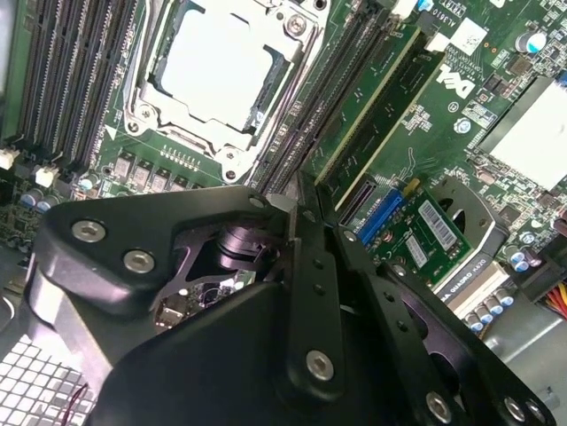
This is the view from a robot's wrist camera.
What's the camera's distance to pixel (163,316)? Report lengths in cm. Tell me briefly.
Pixel (163,316) lies at roughly 22.7 centimeters from the camera.
How distant is pixel (163,316) from pixel (284,374)? Report lengths in cm. Tell me briefly.
Pixel (163,316) lies at a distance from pixel (284,374) of about 18.7 centimeters.
4 centimeters: is pixel (284,374) farther than that from the camera?
Yes.
Based on this photo, what's the distance between pixel (267,71) and pixel (31,282)? Report lengths in cm. Tell me briefly.
A straight line from pixel (267,71) to pixel (31,282) would be 12.8 centimeters long.
Estimate how far from the lens pixel (89,181) is. Report lengths in cm. Tell me briefly.
The distance between the lens and pixel (89,181) is 19.0 centimeters.
Depth comparison between pixel (267,71) and pixel (31,282): which is farther? Tell me briefly.
Depth comparison of pixel (267,71) and pixel (31,282): the farther is pixel (267,71).
Find the distance between pixel (403,145) and pixel (84,187). Report lengths in cm. Tell me briefly.
The Euclidean distance from pixel (403,145) to pixel (84,187) measures 17.5 centimeters.
